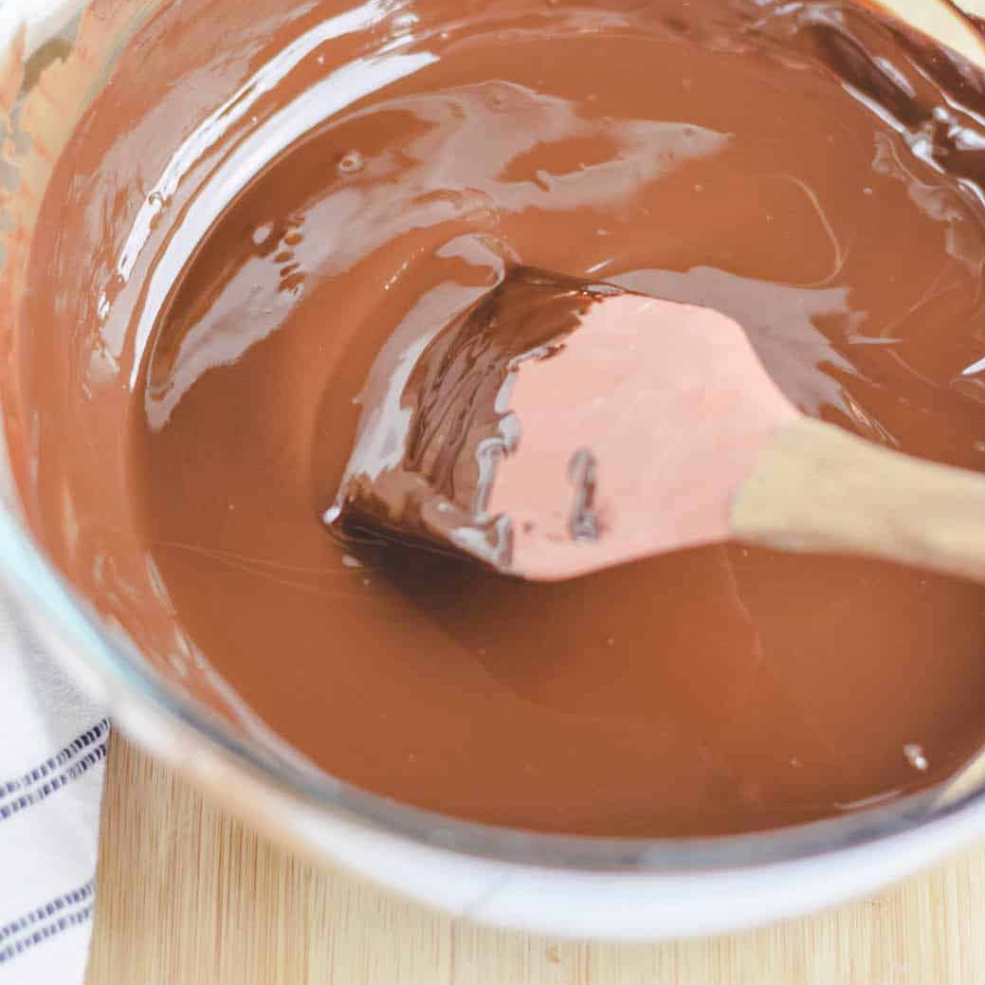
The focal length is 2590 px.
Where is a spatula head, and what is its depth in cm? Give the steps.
Location: (565, 430)
Opposite edges: (343, 479), (776, 387)
Span in pixels = √((776 − 343)² + (479 − 387)²) = 443 px
Physical span ≈ 8.2 cm
Depth = focal length × physical span ÷ span in pixels = 2590 × 8.2 ÷ 443 = 47.9 cm
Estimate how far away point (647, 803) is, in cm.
46.4
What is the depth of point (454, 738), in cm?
46.7
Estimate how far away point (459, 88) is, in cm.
53.9
